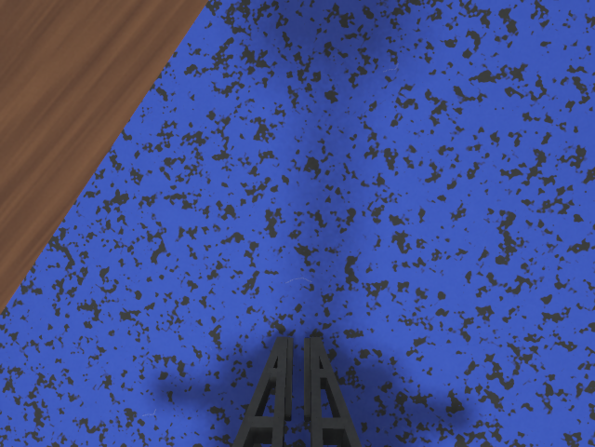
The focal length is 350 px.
Question: How far off is the point at x=57, y=32 from whoever took this picture?
Answer: ~15.0 centimeters.

Question: How far into the scene is the point at x=439, y=21, counting from the camera?
Answer: ~13.6 centimeters.

Question: What distance is the point at x=98, y=163 from the camera at?
Answer: ~14.9 centimeters.

Question: Checking: how far is the point at x=35, y=181 from my camera right now?
Answer: ~15.1 centimeters.

Question: So how far away from us is the point at x=251, y=199 in this picture?
Answer: ~14.2 centimeters.

Question: In three-dimensional space, how far apart are the point at x=14, y=6 and the point at x=343, y=312?
Answer: ~19.1 centimeters.

